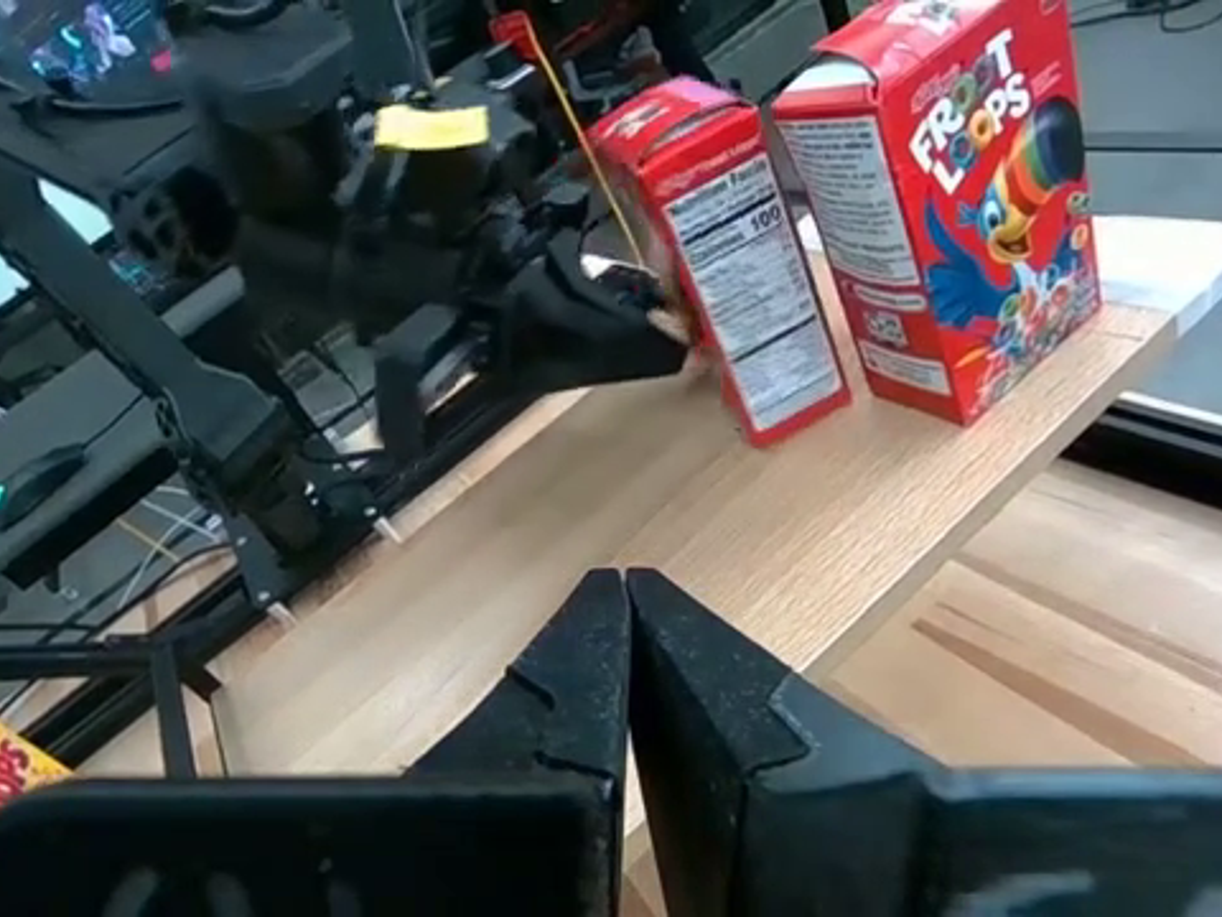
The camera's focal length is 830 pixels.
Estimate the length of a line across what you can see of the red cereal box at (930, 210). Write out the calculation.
True span ≈ 8.9 cm
Opposite edges: (817, 222), (1088, 195)
Apparent span = √((1088 - 817)² + (222 - 195)²) = 272 px
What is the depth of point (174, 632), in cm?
67.9
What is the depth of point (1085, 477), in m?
0.419
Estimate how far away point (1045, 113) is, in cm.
24.4
